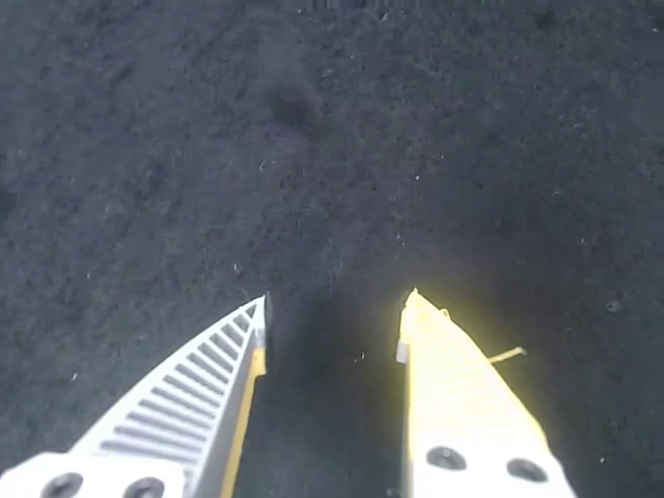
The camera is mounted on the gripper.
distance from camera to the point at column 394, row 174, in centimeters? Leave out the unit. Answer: 15.2
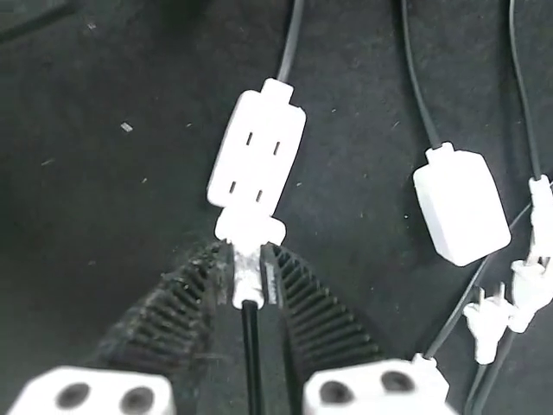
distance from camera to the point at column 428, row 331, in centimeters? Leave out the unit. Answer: 22.5
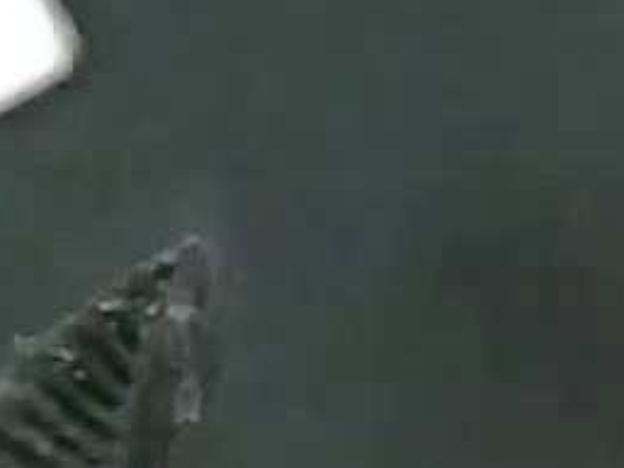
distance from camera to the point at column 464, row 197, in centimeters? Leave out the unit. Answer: 21.7
